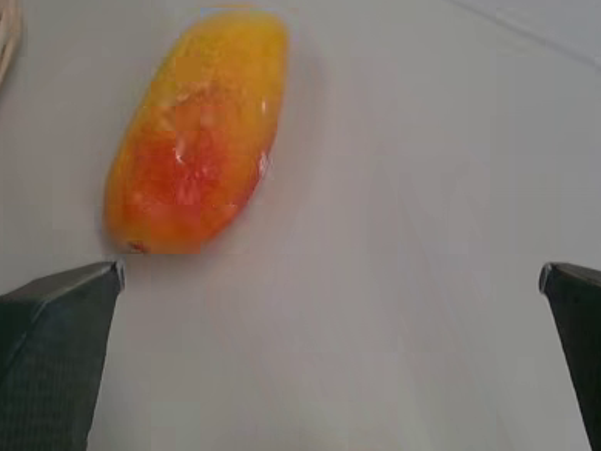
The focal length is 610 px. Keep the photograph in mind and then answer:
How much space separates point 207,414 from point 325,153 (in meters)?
0.119

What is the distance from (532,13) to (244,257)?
211mm

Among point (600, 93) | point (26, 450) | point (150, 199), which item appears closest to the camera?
point (26, 450)

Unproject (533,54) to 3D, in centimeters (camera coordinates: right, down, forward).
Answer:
(11.8, -8.7, 31.0)

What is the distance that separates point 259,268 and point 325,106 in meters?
0.085

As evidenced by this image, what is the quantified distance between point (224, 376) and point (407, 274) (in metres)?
0.081

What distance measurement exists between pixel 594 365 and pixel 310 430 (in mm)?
136

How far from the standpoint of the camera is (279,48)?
0.802ft

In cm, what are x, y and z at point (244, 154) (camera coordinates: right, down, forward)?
(-2.0, -2.5, 21.7)

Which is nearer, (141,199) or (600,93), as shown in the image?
(141,199)

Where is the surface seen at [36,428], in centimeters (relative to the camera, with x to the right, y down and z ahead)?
(-3.0, 2.3, 6.8)

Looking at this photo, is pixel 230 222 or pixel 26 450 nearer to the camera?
pixel 26 450

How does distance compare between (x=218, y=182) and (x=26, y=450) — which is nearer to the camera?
(x=26, y=450)

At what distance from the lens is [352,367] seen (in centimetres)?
22.0

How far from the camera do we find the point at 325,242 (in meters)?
0.244

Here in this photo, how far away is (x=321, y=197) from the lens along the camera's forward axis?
0.252 meters

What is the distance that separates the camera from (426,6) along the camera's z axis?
31.5cm

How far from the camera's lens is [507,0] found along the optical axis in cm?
32.6

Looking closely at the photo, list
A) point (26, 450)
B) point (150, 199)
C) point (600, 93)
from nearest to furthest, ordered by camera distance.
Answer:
point (26, 450) → point (150, 199) → point (600, 93)

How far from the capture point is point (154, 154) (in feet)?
0.671

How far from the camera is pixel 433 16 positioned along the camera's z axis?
31.3 centimetres

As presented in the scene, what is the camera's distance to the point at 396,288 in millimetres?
237

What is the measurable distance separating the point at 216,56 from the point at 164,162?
4.8cm
